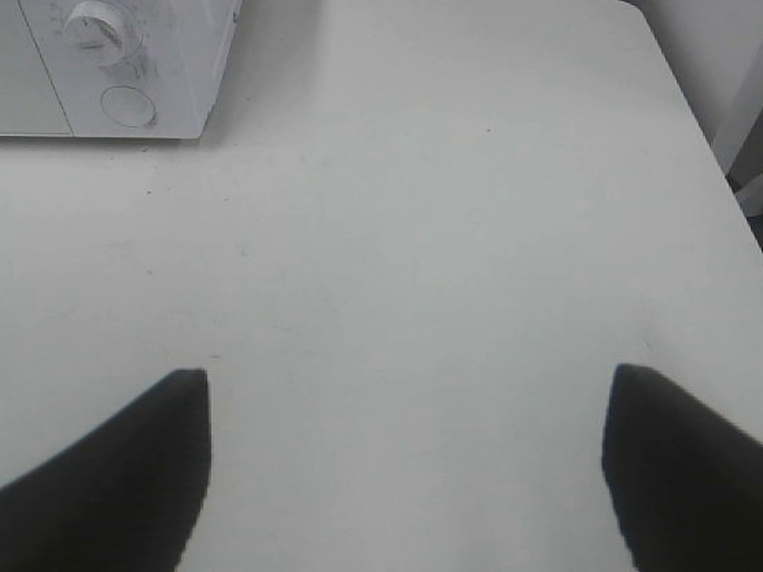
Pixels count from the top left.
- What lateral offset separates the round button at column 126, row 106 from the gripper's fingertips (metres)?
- About 0.191 metres left.
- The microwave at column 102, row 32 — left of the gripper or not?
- Yes
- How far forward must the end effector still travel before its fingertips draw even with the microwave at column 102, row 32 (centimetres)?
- That'd be 34.6 centimetres.
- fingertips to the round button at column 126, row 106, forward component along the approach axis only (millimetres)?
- 392 millimetres ahead.
